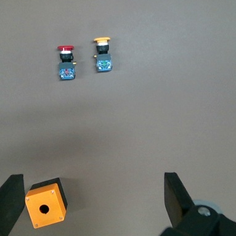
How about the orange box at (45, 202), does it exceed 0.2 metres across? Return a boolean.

False

